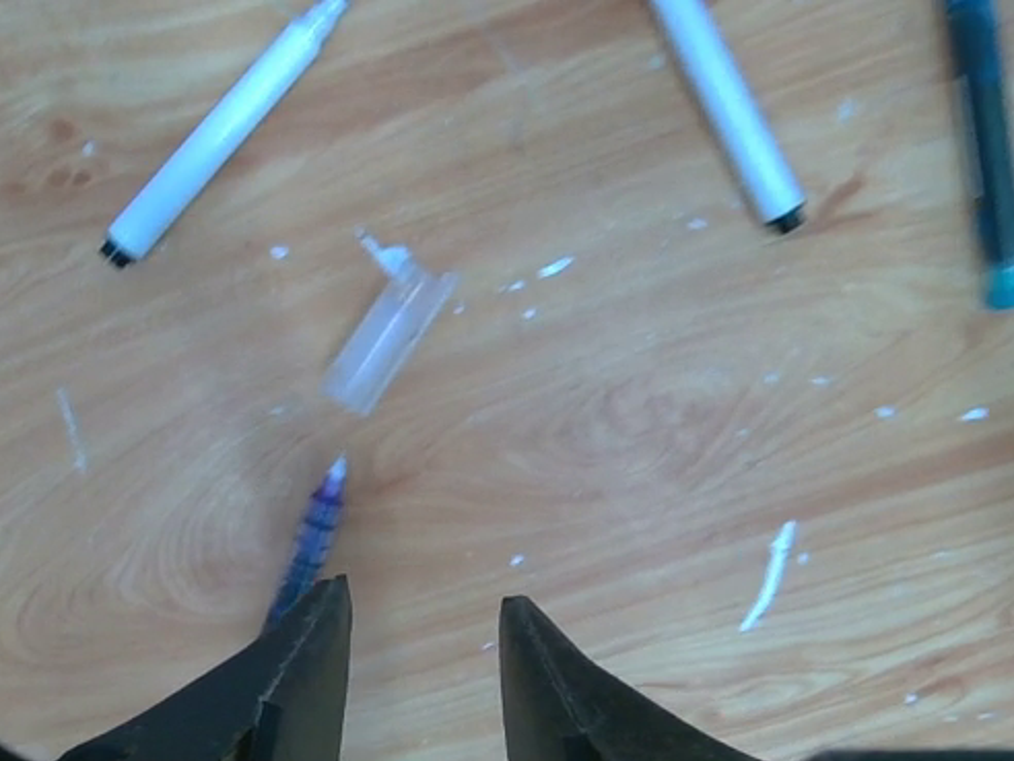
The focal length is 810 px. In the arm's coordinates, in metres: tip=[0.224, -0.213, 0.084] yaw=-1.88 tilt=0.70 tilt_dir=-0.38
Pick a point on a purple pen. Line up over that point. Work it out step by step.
Purple pen: pixel (306, 541)
Spot straight below the gripper: (410, 525)
Gap right in the image ≈ -0.027 m
Gap up in the image ≈ -0.003 m
Image right, in the arm's axes = (cos(yaw), sin(yaw)) = (cos(-1.88), sin(-1.88)) = (-0.304, -0.953)
Image up, in the arm's axes = (-sin(yaw), cos(yaw)) = (0.953, -0.304)
Move = gap right * image right + gap up * image up = -0.027 * (-0.304, -0.953) + (-0.003) * (0.953, -0.304) = (0.005, 0.027) m
Target = tip + move = (0.224, -0.213) + (0.005, 0.027) = (0.229, -0.186) m
Distance to move = sqrt(0.005^2 + 0.027^2) = 0.027 m
Already lined up (within 0.02 m)? 0.027 >= 0.02, so no
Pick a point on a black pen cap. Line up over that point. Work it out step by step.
Black pen cap: pixel (990, 155)
Spot straight below the gripper: (410, 525)
Gap right in the image ≈ 0.144 m
Gap up in the image ≈ 0.098 m
Image right, in the arm's axes = (cos(yaw), sin(yaw)) = (cos(-1.88), sin(-1.88)) = (-0.304, -0.953)
Image up, in the arm's axes = (-sin(yaw), cos(yaw)) = (0.953, -0.304)
Move = gap right * image right + gap up * image up = 0.144 * (-0.304, -0.953) + 0.098 * (0.953, -0.304) = (0.050, -0.167) m
Target = tip + move = (0.224, -0.213) + (0.050, -0.167) = (0.274, -0.380) m
Distance to move = sqrt(0.050^2 + (-0.167)^2) = 0.174 m
Already lined up (within 0.02 m)? 0.174 >= 0.02, so no
